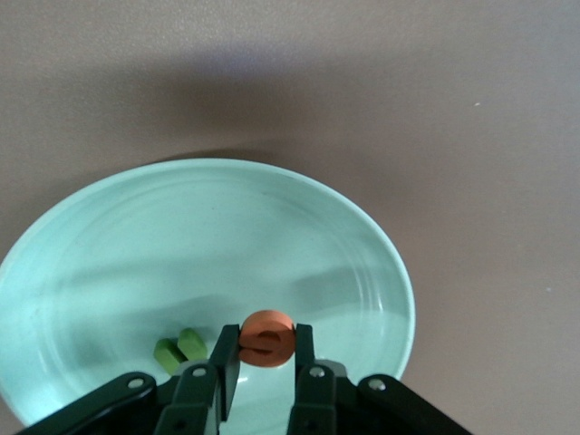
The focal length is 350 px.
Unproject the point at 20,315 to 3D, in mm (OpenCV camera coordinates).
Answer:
(-121, 43, 154)

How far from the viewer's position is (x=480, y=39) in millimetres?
155

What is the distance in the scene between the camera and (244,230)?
0.550ft

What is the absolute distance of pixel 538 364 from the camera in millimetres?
244

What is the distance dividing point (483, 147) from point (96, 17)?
7.11 inches

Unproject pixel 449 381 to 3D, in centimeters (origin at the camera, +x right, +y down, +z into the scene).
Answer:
(10.8, 11.2, 23.9)

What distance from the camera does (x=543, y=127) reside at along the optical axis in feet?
0.575

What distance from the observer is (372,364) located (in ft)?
0.649

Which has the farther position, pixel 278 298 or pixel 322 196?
pixel 278 298

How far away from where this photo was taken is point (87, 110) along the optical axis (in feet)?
0.472

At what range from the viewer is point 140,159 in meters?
0.155

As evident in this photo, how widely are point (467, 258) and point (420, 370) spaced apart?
0.084 meters

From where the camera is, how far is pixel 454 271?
0.665 ft

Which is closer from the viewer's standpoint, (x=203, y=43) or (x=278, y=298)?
(x=203, y=43)

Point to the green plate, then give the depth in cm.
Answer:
(109, 244), 16.0 cm

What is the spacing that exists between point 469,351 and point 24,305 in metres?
0.252

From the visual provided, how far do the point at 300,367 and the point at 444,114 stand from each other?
0.131 m

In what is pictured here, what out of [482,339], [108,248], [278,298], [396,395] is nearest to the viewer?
[396,395]
